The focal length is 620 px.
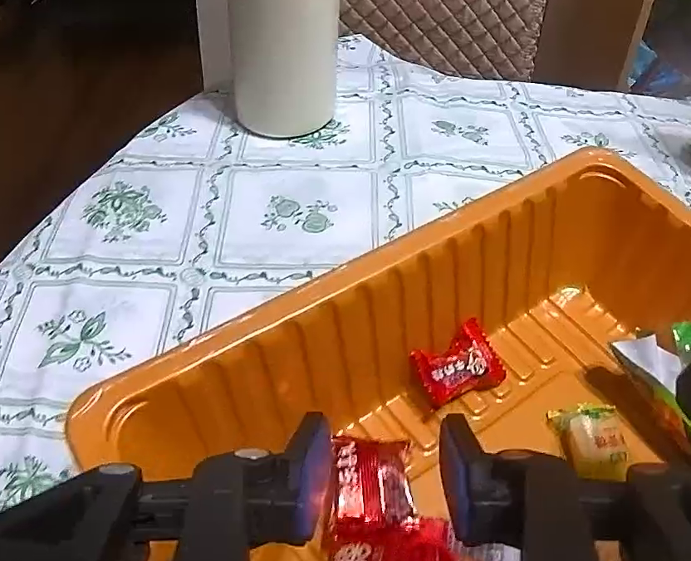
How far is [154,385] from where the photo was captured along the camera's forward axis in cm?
19.0

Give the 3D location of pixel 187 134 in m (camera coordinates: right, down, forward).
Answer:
(-0.103, -0.093, 0.384)

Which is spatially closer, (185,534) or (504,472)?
(185,534)

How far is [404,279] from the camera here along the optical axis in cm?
23.2

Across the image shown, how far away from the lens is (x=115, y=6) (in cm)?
220.2

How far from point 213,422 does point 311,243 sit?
0.133m

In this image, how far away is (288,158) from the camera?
0.371 meters

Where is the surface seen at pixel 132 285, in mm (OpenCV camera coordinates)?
(-107, 3, 299)

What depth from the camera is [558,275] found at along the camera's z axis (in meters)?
0.297

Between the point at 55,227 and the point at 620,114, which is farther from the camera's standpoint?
the point at 620,114

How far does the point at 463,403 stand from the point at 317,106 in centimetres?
21.5

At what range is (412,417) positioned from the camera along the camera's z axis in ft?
0.839

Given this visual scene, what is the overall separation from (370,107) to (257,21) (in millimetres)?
107

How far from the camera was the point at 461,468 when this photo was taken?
0.108 meters

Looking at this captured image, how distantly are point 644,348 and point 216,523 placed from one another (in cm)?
22.5

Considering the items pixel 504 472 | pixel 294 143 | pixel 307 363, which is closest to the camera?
pixel 504 472

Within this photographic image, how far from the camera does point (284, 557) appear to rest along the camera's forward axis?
21.3 centimetres

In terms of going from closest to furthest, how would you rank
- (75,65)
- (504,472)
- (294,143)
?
(504,472) → (294,143) → (75,65)

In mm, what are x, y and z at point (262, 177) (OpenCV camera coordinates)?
(-48, -60, 353)

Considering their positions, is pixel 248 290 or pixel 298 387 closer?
pixel 298 387

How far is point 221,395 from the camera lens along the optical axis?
206 millimetres

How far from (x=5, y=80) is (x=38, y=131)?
17.21 inches

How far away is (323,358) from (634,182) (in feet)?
0.552
